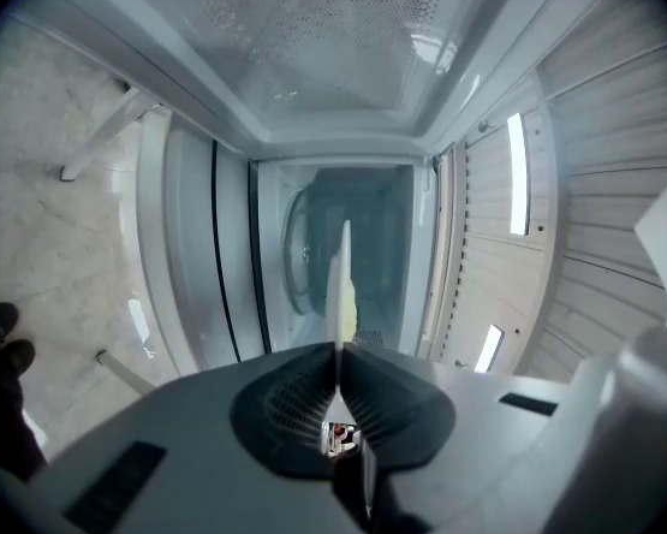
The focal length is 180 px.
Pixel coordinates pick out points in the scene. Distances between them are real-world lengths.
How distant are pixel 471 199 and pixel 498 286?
4.041ft

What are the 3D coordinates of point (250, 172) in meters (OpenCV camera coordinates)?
(-0.098, -0.110, 0.187)

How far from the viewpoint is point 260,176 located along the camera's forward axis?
0.18m

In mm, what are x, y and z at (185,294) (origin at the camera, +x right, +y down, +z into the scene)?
(-123, 24, 128)

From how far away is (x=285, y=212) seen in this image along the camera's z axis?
209mm

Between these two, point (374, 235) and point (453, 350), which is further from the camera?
point (453, 350)

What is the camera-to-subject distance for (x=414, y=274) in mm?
188

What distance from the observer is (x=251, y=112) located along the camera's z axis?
0.344ft

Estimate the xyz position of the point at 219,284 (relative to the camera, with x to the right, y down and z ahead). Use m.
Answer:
(-0.111, 0.018, 0.161)

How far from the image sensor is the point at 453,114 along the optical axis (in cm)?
8.6

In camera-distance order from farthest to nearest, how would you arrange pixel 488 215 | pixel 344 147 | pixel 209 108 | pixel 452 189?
pixel 452 189 > pixel 488 215 > pixel 344 147 > pixel 209 108

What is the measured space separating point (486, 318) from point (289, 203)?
252.7 cm

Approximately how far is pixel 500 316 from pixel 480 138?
2183mm

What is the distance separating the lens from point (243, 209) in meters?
0.19

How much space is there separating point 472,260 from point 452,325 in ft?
3.65

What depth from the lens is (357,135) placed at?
0.14 m

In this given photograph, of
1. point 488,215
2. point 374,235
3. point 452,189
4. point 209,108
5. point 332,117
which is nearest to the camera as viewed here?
point 209,108

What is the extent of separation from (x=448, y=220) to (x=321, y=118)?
2.89 metres

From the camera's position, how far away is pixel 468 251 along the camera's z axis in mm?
2190

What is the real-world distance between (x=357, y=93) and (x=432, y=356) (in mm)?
3654

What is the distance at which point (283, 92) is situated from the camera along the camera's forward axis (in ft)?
0.29

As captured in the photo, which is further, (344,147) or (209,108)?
(344,147)

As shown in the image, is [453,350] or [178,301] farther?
[453,350]
